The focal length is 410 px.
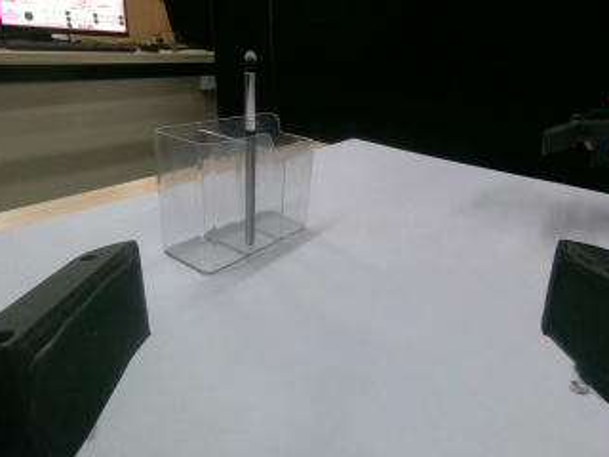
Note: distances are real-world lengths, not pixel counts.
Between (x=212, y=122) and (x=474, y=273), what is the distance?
0.252 m

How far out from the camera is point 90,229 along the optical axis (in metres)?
0.364

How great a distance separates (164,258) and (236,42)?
1.281 meters

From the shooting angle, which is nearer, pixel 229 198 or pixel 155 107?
pixel 229 198

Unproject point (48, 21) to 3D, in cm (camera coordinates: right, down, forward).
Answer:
(-93.3, -75.3, 148.9)

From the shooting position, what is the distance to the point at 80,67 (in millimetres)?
1026

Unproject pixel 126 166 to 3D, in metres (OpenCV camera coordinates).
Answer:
(-0.713, -0.248, 1.648)

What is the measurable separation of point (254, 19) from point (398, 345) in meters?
1.447

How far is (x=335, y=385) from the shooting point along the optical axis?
0.224 metres

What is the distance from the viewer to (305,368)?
0.234 meters

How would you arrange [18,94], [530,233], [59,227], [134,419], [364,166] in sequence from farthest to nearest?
[18,94] > [364,166] > [530,233] > [59,227] > [134,419]

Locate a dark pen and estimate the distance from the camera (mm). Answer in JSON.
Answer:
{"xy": [250, 147], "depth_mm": 300}

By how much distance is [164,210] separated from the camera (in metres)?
0.319

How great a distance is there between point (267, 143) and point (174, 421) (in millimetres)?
199

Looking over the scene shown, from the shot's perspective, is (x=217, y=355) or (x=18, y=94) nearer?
(x=217, y=355)

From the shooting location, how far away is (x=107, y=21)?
1642 mm

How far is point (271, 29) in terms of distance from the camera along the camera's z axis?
1.455 metres

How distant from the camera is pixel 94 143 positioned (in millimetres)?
1517

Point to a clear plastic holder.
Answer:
(235, 193)
